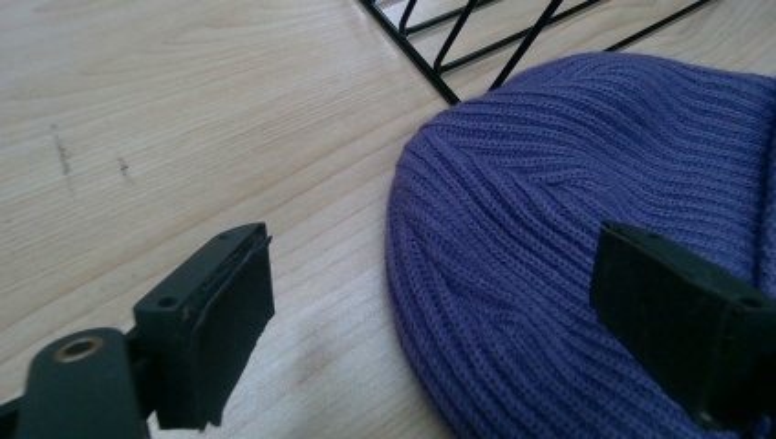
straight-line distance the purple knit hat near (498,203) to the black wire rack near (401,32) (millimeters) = 116
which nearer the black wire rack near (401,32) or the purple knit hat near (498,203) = purple knit hat
